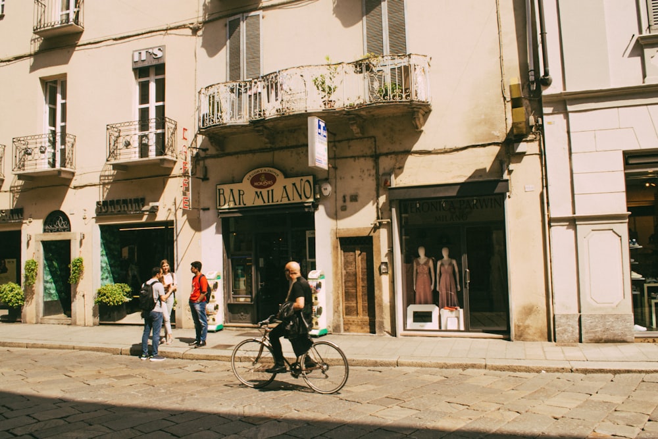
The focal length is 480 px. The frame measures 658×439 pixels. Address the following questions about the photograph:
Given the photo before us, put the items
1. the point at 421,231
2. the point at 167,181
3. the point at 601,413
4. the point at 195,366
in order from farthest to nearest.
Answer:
the point at 167,181
the point at 421,231
the point at 195,366
the point at 601,413

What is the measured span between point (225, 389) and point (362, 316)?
4908mm

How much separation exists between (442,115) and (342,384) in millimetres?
6647

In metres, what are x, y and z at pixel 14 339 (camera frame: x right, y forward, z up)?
(-7.58, 11.59, -2.90)

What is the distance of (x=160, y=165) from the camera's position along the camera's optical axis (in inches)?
508

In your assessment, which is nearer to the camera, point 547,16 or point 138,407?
point 138,407

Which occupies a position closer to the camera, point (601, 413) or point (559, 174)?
point (601, 413)

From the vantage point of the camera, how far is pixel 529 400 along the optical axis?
6000 millimetres

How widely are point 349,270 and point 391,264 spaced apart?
106 cm

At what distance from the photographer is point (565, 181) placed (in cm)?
959

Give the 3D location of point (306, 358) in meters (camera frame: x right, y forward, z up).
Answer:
(-0.30, 6.55, -1.89)

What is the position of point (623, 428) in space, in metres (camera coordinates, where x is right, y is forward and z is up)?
(2.99, 4.89, -2.12)

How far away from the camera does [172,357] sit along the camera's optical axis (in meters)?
9.61

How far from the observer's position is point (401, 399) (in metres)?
6.12

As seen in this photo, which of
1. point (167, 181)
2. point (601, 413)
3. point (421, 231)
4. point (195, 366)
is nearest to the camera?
point (601, 413)

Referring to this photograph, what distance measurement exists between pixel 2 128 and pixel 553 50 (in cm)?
1595

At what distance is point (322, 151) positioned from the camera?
10477mm

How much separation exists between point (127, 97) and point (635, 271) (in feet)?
43.9

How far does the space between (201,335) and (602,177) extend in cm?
866

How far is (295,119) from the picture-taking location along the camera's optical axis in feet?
35.8

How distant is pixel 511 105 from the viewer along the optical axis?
994cm

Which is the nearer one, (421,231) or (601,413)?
(601,413)

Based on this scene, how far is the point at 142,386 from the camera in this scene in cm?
713
